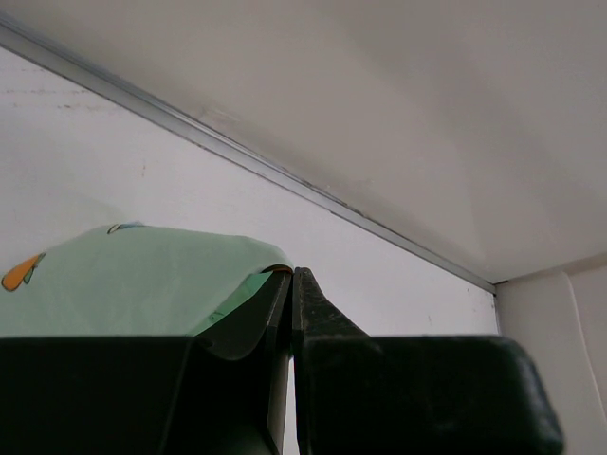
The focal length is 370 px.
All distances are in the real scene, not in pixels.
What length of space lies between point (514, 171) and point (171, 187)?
476 mm

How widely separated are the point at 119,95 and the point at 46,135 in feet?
0.325

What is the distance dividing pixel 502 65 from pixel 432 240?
0.408 metres

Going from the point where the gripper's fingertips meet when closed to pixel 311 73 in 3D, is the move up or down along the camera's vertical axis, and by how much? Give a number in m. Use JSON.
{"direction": "up", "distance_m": 0.195}

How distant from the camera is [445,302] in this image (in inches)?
28.95

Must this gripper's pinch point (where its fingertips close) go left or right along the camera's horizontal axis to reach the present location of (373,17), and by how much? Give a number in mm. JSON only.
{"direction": "right", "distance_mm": 70}

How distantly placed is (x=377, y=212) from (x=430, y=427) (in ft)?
2.136

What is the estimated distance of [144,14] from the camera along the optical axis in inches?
14.46

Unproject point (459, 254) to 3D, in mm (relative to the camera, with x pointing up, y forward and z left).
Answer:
(-46, 793, -329)

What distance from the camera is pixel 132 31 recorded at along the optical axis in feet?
1.264

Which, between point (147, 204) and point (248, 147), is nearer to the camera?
point (147, 204)

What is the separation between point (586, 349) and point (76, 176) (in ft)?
3.052

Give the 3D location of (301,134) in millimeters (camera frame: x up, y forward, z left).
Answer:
(134, 504, 7)

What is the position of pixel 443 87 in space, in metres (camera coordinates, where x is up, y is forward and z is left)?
(0.165, 0.418, -0.155)

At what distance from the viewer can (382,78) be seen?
414 millimetres

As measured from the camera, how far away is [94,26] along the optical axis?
0.383 metres

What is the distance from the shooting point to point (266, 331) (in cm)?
8.2

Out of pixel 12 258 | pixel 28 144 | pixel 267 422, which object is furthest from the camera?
pixel 28 144

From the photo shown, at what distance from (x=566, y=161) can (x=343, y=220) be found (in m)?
0.328

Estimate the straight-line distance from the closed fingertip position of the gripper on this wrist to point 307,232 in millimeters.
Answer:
408

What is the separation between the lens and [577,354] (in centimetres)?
75.1

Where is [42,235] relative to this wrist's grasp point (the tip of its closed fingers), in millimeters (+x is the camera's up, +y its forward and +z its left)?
(14, 191, 239)

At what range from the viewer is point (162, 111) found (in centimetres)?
46.4

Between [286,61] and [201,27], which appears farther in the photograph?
[286,61]

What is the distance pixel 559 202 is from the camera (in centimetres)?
59.7

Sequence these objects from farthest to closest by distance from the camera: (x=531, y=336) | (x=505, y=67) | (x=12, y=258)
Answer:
(x=531, y=336) > (x=505, y=67) > (x=12, y=258)

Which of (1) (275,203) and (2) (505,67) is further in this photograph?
(1) (275,203)
